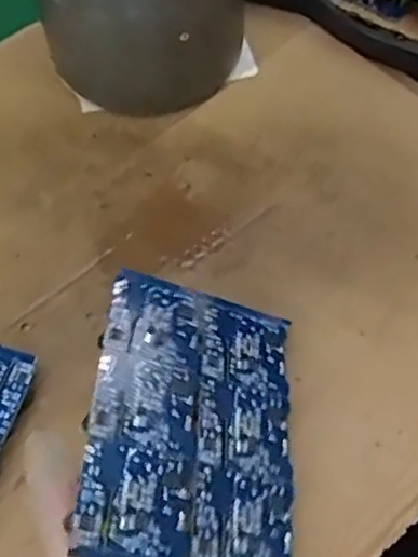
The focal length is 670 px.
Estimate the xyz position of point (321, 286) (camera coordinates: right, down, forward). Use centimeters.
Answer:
(6.3, 0.4, 38.2)

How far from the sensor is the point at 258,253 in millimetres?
395

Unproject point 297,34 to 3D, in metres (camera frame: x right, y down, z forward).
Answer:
(0.064, -0.177, 0.476)

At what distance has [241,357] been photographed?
0.336m

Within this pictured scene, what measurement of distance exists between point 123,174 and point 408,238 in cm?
18.2

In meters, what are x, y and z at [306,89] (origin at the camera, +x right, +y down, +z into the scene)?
(0.066, -0.129, 0.451)

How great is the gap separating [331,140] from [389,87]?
0.212 ft

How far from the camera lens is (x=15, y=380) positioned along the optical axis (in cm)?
35.2

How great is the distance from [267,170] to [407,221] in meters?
0.091

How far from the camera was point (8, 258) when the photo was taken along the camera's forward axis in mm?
404

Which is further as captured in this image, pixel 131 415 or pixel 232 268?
pixel 232 268

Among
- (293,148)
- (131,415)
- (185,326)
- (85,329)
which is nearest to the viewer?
(131,415)

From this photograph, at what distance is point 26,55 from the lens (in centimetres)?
46.6

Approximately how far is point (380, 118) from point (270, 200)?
100mm

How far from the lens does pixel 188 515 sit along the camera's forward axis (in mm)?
280

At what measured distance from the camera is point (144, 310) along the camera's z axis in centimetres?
32.5

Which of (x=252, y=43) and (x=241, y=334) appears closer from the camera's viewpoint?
(x=241, y=334)

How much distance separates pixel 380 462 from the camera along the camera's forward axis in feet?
1.121

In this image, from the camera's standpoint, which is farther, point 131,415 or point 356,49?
point 356,49

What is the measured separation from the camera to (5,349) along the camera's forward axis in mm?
360

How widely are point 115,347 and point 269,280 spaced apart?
11.5 cm

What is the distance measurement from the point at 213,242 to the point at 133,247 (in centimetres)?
4.8

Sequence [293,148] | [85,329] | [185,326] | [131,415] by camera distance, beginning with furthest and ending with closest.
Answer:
1. [293,148]
2. [85,329]
3. [185,326]
4. [131,415]
